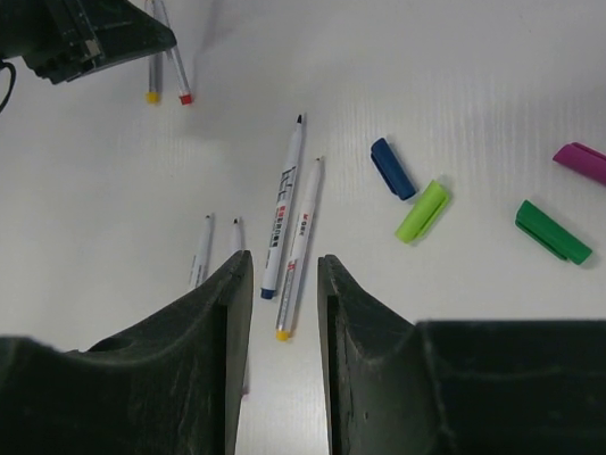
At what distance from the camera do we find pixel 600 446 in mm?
30

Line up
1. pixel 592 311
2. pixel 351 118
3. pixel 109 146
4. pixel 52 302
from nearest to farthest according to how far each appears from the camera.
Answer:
pixel 592 311 → pixel 351 118 → pixel 109 146 → pixel 52 302

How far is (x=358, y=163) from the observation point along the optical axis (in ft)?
0.988

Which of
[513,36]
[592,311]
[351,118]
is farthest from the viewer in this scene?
[351,118]

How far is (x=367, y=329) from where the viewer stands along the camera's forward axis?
3.27 inches

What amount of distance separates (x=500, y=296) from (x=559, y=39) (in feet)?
0.490

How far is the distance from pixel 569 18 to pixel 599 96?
4.8cm

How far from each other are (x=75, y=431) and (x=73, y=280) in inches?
17.60

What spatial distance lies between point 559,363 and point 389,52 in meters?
0.293

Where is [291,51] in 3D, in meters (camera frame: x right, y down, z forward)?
(-0.009, -0.133, 0.332)

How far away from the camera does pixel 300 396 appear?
31.3 cm

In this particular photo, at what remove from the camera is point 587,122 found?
0.782 feet

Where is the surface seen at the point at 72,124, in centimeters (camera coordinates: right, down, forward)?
(-23.9, -10.7, 45.6)

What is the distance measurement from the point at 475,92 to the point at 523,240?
92mm

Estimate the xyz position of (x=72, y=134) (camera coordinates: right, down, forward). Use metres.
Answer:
(-0.238, -0.096, 0.454)

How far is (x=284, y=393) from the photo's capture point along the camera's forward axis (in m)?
0.319

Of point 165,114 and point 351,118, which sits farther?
point 165,114

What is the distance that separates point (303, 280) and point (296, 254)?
2.0 cm

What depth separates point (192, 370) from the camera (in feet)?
0.236

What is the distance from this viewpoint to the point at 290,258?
0.314 meters

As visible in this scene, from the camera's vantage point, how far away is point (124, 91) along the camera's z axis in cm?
41.9

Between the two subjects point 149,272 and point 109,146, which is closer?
point 149,272

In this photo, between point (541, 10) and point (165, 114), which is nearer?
point (541, 10)
